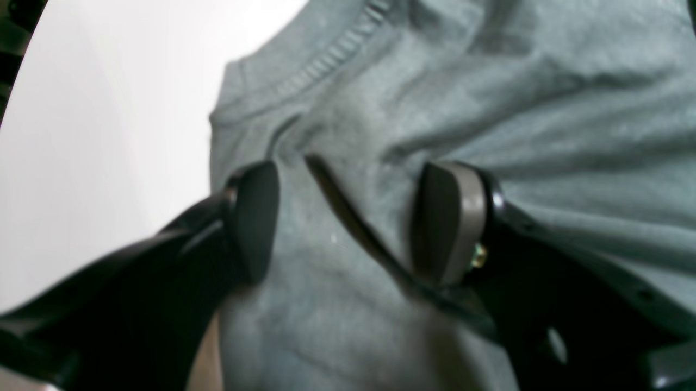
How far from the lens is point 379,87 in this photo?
112 mm

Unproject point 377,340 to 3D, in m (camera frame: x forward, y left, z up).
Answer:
(0.103, -0.008, -0.049)

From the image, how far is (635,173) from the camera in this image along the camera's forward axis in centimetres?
10.7

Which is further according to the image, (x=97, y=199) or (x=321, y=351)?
(x=97, y=199)

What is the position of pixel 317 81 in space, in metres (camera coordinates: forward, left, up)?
(0.116, 0.014, 0.046)

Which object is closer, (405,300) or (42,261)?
(405,300)

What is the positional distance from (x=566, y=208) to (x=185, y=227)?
0.125 m

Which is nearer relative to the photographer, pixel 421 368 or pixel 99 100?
pixel 421 368

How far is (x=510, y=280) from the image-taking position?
7.5 centimetres

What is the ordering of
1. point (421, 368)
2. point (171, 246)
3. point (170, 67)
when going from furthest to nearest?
point (170, 67)
point (421, 368)
point (171, 246)

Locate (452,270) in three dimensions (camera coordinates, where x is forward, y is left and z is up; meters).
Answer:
(0.085, -0.028, -0.021)

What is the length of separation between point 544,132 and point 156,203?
0.565 ft

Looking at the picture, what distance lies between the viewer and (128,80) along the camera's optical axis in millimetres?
146

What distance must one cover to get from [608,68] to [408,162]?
0.270ft

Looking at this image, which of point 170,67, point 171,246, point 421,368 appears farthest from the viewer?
point 170,67

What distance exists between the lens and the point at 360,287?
0.349 ft

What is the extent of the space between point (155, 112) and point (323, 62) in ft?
0.298

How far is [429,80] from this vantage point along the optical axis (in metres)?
0.113

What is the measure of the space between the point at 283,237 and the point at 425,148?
0.203 ft

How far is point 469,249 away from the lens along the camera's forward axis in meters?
0.081

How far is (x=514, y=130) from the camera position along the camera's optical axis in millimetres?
110

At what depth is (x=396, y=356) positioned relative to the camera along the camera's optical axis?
0.101 metres

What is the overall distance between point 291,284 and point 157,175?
0.092 metres
